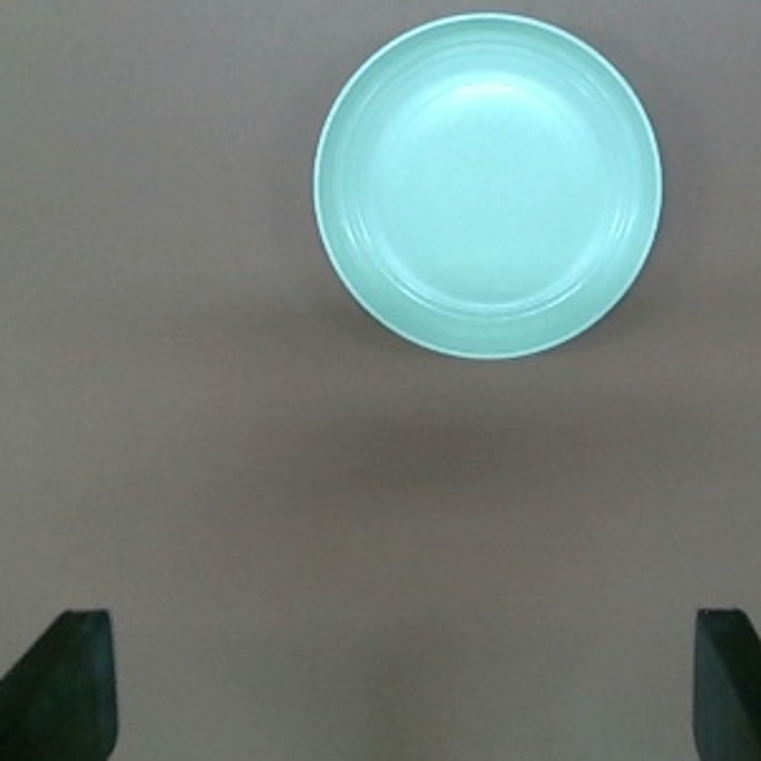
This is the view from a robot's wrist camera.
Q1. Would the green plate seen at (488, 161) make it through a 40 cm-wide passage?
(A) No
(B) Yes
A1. B

